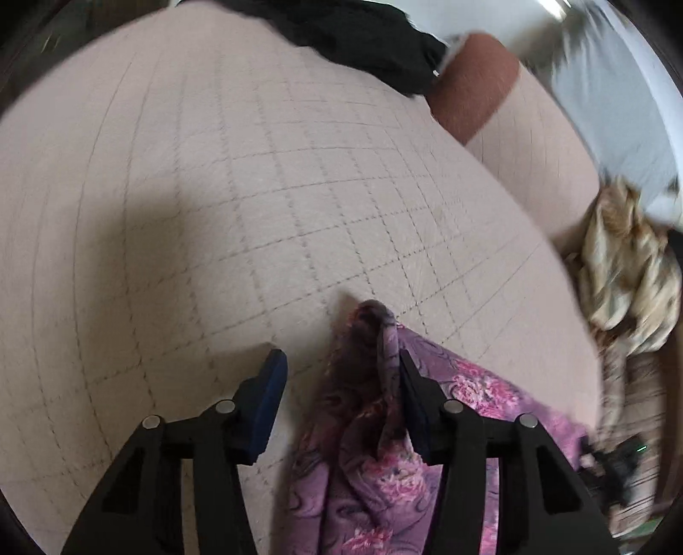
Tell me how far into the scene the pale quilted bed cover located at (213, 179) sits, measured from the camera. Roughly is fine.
Maybe 0.16 m.
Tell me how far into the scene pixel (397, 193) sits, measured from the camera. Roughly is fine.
Maybe 0.24 m.
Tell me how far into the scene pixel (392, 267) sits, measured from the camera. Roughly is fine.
Maybe 0.21 m.
